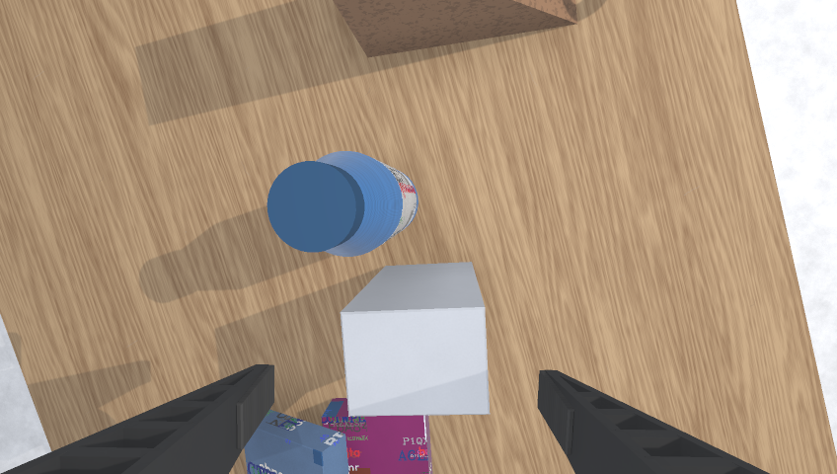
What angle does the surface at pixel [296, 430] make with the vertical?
~0°
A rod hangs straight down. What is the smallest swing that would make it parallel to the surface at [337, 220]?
~90°
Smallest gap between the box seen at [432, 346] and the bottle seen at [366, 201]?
~2.1 cm
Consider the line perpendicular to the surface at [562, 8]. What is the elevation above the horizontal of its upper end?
~45°
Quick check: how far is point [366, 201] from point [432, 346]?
~6.4 cm
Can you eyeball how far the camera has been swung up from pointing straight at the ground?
~7°
